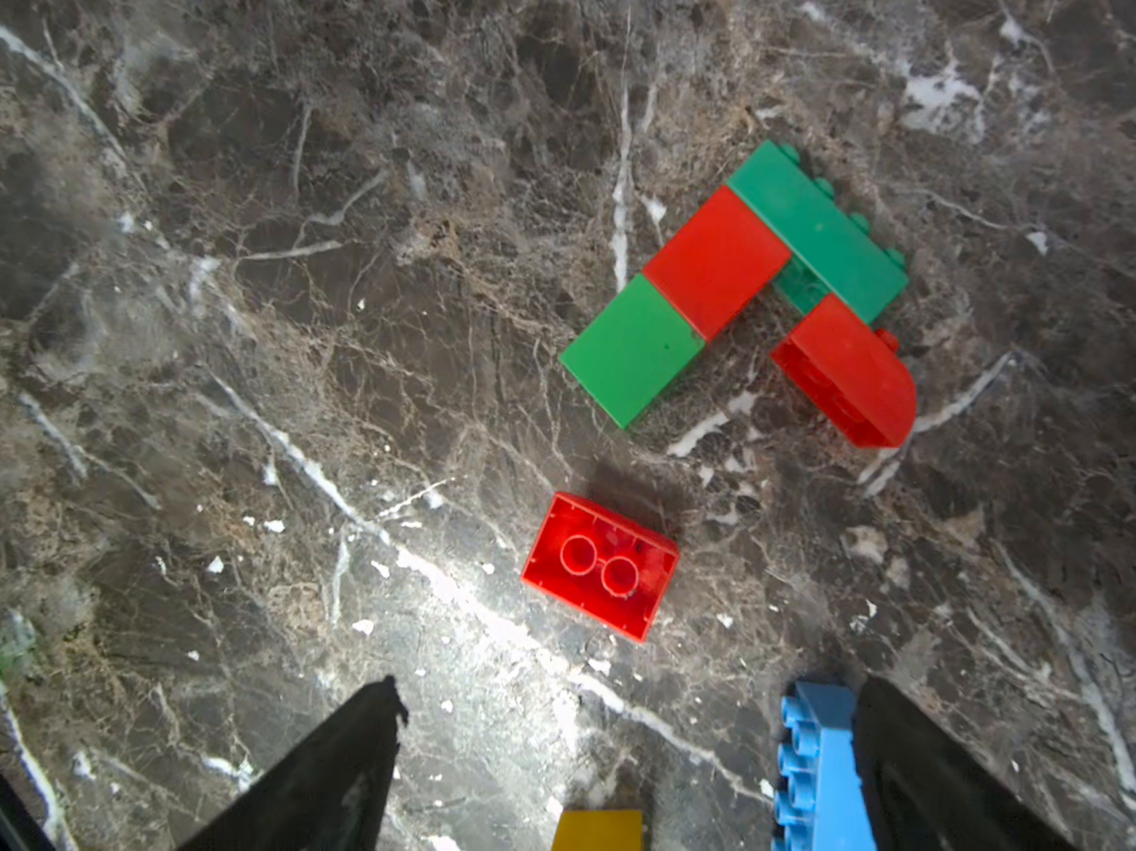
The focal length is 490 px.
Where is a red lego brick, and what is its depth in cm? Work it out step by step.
Location: (601, 564)
Edges: (537, 537), (663, 593)
Apparent size = √((663 − 537)² + (593 − 537)²) = 138 px
True size ≈ 4.8 cm
Distance from the camera = focal length × true size / apparent size = 490 × 4.8 / 138 = 17.0 cm
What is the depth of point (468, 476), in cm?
19.8
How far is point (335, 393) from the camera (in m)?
0.204
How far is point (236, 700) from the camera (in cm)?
20.4
